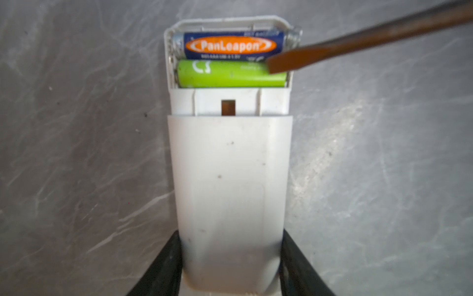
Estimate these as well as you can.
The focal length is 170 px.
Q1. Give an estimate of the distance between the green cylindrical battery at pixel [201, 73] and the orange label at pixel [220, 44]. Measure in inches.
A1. approximately 0.5 inches

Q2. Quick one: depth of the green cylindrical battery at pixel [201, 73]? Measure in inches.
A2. approximately 2.6 inches

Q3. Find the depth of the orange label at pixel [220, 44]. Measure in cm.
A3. approximately 6.3 centimeters

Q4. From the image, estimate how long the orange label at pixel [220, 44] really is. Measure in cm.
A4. approximately 3.5 centimeters

